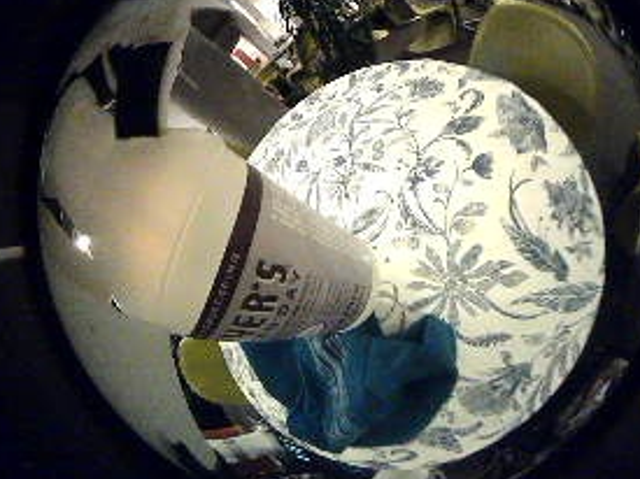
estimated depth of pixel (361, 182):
10.2 inches
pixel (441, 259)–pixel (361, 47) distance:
69.6 inches
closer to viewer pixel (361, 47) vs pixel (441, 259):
pixel (441, 259)
